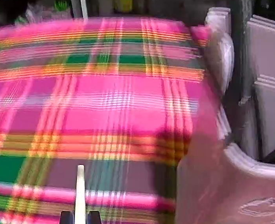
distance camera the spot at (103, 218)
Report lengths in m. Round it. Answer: 0.17 meters.
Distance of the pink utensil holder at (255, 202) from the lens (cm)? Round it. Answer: 10 centimeters.
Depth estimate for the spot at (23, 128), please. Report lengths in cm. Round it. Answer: 25 centimeters.
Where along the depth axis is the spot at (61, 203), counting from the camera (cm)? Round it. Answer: 18 centimeters.
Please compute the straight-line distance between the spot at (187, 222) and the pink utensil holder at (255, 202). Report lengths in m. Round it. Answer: 0.07 meters.
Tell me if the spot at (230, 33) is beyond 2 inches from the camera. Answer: Yes.
